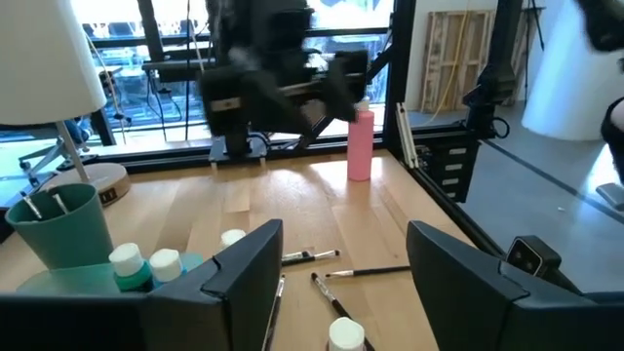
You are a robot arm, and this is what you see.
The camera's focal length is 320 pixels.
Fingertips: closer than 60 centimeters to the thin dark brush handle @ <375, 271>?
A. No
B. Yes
B.
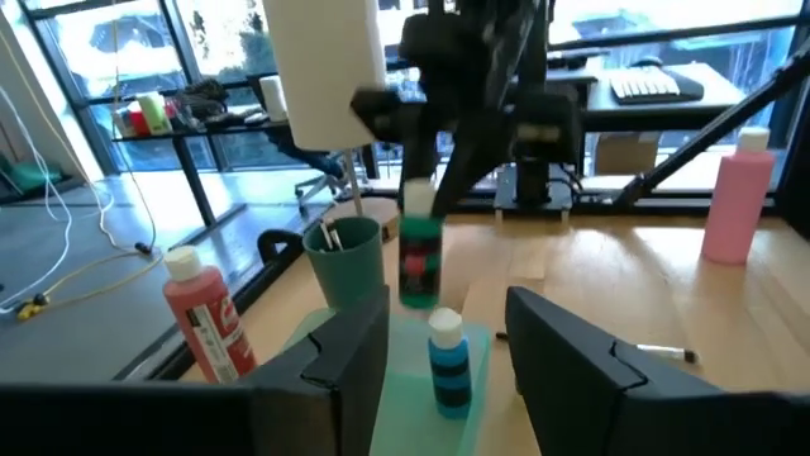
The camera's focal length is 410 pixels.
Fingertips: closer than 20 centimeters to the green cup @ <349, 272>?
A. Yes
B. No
B.
